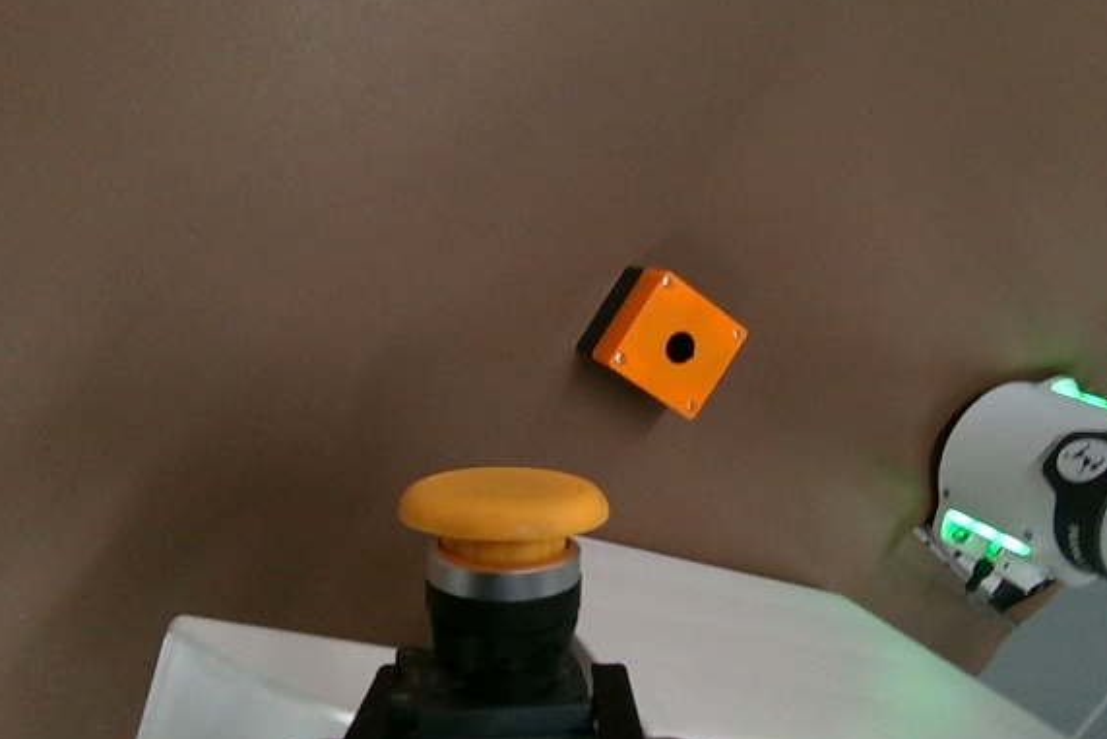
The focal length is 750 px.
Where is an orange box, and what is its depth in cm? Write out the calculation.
Location: (660, 336)
Endpoints: (607, 299), (722, 374)
Apparent size = √((722 − 607)² + (374 − 299)²) = 137 px
True size ≈ 9.6 cm
Depth = focal length × true size / apparent size = 750 × 9.6 / 137 = 52.6 cm
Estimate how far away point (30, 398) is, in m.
0.44
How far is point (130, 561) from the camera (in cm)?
48.5
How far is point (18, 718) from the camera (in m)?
0.49
